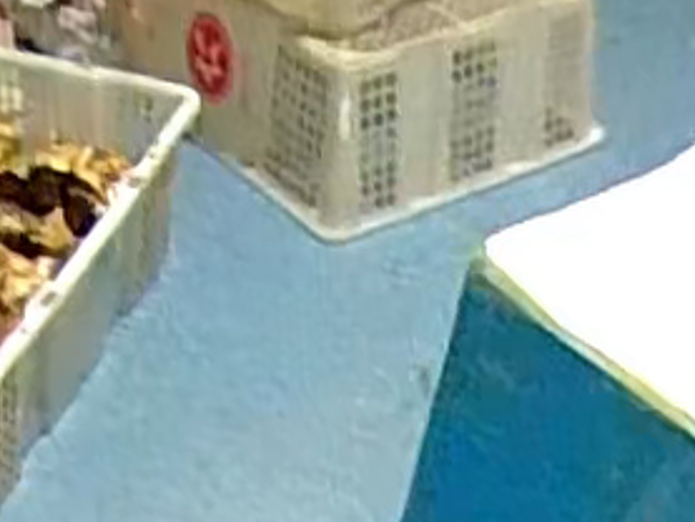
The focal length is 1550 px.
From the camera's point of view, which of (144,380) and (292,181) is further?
(292,181)

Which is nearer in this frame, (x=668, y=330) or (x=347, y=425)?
(x=668, y=330)

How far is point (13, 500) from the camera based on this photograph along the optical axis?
1.097 metres

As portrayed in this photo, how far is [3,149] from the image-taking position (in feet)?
4.176

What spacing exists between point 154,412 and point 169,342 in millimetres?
78

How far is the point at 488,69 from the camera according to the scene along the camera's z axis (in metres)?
1.486

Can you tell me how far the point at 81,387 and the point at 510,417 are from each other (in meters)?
0.423

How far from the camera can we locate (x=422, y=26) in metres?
1.473

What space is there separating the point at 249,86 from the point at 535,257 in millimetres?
462

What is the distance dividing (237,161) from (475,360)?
578 mm

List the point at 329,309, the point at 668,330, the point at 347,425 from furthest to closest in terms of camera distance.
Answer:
the point at 329,309, the point at 347,425, the point at 668,330

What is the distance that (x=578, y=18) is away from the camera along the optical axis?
5.217ft

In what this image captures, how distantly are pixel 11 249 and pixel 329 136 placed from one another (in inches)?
14.16

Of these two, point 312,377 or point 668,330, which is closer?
point 668,330

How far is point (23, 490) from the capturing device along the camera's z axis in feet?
3.647

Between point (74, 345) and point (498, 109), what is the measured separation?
1.688 ft

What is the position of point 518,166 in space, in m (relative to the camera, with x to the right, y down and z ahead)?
(0.166, -0.092, 1.540)

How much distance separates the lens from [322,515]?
1.152m

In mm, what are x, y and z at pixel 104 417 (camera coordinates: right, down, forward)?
(-190, 123, 1203)

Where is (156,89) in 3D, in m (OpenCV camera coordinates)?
(-0.158, -0.143, 1.289)

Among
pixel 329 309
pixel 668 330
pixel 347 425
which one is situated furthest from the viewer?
pixel 329 309

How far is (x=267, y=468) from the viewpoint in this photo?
1.196m

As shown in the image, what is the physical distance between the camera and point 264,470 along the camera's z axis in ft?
3.922
